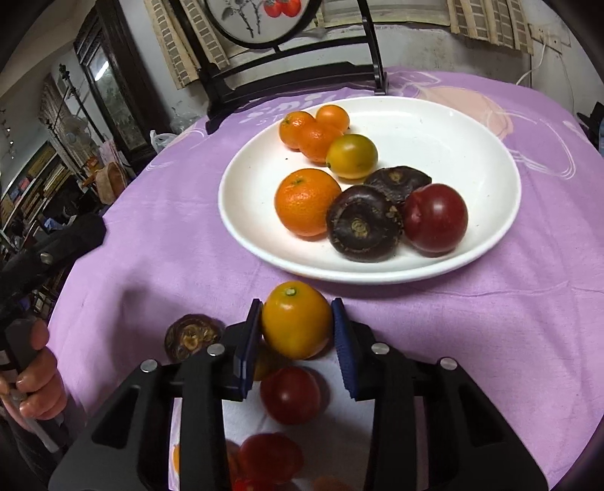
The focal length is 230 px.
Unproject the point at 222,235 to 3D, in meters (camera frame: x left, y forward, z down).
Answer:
(0.068, 0.199, -0.010)

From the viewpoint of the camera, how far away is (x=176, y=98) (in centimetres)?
110.1

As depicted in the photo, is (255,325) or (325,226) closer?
(255,325)

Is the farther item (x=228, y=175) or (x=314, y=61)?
(x=314, y=61)

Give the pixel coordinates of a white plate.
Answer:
(378,271)

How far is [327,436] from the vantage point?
0.09 metres

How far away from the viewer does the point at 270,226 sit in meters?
0.17

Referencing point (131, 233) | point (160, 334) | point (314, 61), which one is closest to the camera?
point (160, 334)

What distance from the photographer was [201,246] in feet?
0.65

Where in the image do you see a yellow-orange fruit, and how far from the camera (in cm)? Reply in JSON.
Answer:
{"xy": [296, 328], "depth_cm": 10.1}

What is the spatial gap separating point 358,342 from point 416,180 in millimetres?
106

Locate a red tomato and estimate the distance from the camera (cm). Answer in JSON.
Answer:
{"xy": [290, 393], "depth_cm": 8.8}

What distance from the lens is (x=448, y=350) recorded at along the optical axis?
0.312 ft

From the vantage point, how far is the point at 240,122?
14.40 inches

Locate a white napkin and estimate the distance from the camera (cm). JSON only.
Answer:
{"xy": [339, 434], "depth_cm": 8.8}

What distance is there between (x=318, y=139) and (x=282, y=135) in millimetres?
59

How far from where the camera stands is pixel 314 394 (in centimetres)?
9.0

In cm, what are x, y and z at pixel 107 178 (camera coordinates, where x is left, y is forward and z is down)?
(141.7, 122.4, -50.2)

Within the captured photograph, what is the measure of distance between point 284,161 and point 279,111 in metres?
0.17

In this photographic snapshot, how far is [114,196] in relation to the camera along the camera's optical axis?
1325 mm

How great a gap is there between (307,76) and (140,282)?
413 mm
